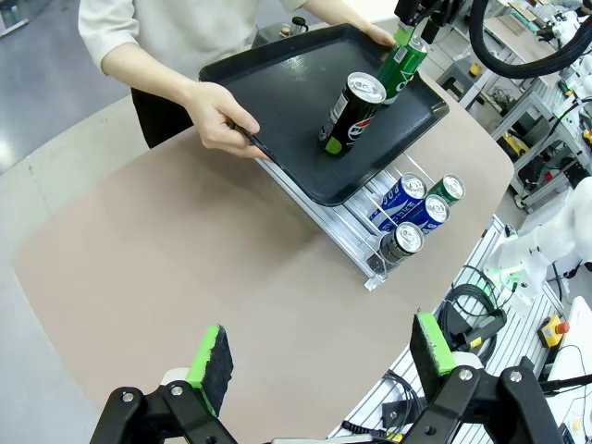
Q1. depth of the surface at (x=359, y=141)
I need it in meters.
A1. Roughly 0.536 m from the viewpoint.

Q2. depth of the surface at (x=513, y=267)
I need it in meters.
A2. Roughly 0.822 m from the viewpoint.

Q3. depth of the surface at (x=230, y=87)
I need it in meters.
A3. Roughly 0.517 m from the viewpoint.

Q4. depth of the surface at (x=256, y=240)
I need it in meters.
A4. Roughly 0.579 m from the viewpoint.

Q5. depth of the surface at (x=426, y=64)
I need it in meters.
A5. Roughly 2.550 m from the viewpoint.

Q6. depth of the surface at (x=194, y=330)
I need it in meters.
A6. Roughly 0.493 m from the viewpoint.

